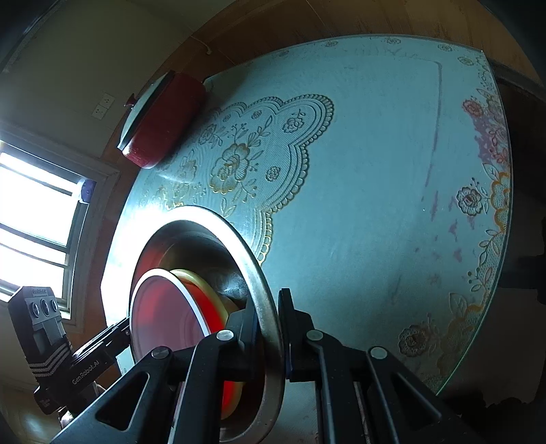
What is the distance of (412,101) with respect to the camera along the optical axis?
0.511 feet

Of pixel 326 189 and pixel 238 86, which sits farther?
pixel 238 86

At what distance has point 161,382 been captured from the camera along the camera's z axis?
2.00 inches

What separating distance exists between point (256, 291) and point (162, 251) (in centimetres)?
11.2

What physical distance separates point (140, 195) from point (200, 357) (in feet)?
2.182

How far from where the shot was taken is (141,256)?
15.7cm

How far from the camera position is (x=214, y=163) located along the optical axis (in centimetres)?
33.6

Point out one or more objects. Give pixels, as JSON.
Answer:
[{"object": "window", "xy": [33, 212]}]

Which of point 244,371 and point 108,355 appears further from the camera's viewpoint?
point 108,355

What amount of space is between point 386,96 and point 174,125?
0.480 meters

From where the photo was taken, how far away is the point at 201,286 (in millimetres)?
124

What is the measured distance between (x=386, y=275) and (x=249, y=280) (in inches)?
4.56

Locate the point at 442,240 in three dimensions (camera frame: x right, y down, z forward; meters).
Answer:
(0.136, 0.003, 0.123)

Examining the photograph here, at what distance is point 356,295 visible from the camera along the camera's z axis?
0.510 feet

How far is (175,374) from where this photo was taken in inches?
2.46

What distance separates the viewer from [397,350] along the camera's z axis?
0.121 metres

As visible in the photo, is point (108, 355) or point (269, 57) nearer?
point (108, 355)

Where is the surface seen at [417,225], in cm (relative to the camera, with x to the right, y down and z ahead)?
(12.0, -0.9, 13.9)
